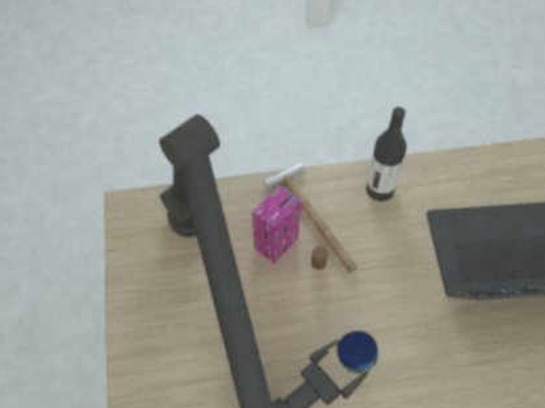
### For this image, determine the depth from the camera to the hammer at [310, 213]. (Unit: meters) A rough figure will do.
~1.6 m

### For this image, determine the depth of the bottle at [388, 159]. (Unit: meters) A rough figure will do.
~1.5 m

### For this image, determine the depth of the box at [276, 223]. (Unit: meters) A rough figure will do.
~1.4 m

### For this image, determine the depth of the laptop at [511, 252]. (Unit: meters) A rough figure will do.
~1.6 m

